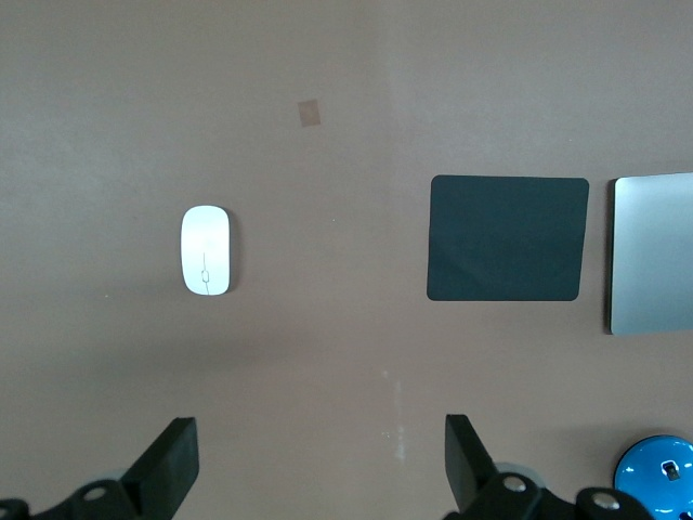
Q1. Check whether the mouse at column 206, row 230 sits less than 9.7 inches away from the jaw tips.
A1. Nope

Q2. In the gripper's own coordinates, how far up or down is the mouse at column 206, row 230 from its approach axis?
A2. Up by 2.9 inches

